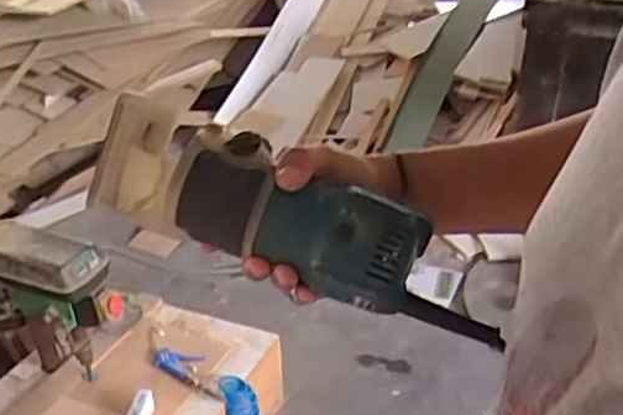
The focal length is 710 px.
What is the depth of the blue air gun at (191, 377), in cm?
171.0
